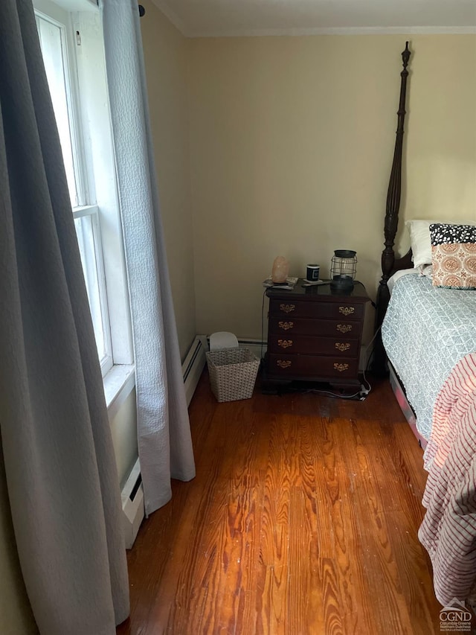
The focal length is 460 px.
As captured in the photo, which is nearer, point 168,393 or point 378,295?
point 168,393

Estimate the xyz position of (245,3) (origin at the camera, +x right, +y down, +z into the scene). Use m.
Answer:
(0.03, -1.48, 2.17)

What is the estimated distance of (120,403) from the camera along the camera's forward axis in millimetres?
1651

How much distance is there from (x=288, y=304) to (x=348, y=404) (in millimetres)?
687

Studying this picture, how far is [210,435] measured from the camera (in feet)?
7.86

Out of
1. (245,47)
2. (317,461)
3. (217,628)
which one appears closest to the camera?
(217,628)

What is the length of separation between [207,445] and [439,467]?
1.18m

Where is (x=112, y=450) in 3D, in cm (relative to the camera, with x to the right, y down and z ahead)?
(-33, 35, 123)

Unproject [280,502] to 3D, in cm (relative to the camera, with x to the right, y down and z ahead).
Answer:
(18, 78, 193)

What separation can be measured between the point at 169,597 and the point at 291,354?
1.54 m

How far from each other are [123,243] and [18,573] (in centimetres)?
106

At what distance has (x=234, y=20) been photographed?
2439mm

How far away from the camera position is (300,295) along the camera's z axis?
2645 millimetres

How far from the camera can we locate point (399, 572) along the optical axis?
161 cm

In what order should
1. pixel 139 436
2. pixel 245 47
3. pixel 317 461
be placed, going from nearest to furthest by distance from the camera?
pixel 139 436
pixel 317 461
pixel 245 47

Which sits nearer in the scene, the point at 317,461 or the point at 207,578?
the point at 207,578

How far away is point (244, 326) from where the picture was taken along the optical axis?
3.21m

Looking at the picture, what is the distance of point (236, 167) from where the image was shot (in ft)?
9.50

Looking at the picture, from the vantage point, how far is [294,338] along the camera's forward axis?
108 inches

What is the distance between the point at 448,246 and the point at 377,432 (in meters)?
1.05

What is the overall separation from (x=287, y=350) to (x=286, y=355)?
34 mm

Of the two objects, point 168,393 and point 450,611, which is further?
point 168,393

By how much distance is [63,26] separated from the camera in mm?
1444
